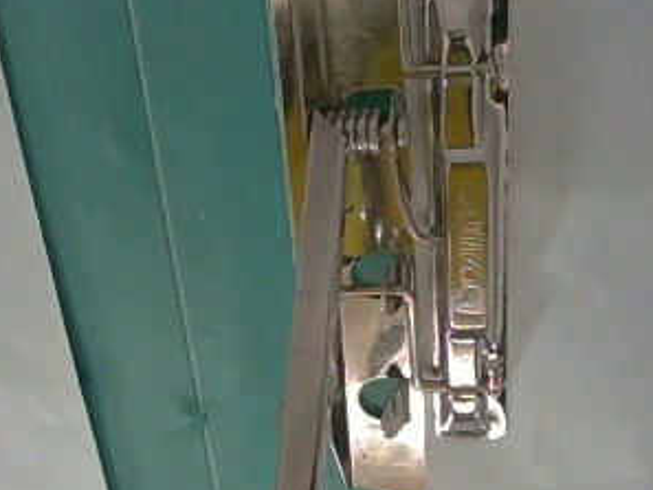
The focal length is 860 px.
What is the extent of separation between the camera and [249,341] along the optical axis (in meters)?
0.14

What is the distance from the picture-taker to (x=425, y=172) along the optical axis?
117 mm

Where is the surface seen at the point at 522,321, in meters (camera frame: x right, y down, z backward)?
(0.030, 0.012, -0.131)

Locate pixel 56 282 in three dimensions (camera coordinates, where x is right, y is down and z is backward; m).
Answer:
(-0.045, 0.006, -0.142)

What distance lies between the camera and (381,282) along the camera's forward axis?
0.12m

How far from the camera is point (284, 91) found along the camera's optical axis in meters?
0.12

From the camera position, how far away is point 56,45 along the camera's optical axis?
12.4 centimetres

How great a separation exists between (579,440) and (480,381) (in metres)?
0.02

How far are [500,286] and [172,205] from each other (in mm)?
50

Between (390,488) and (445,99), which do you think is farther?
(390,488)

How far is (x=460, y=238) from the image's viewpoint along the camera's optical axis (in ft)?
0.40

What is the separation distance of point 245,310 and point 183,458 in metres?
0.04

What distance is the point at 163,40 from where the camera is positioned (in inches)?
4.70

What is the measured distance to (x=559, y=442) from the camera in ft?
0.46

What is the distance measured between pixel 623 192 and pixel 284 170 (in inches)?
1.86

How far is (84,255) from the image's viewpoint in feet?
0.46

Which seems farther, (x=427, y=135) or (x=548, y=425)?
(x=548, y=425)

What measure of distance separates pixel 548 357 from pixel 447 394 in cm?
1.7

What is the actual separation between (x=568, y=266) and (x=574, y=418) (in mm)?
27

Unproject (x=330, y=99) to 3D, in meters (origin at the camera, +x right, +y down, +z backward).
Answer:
(0.001, -0.020, -0.117)

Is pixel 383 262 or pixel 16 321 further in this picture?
pixel 16 321
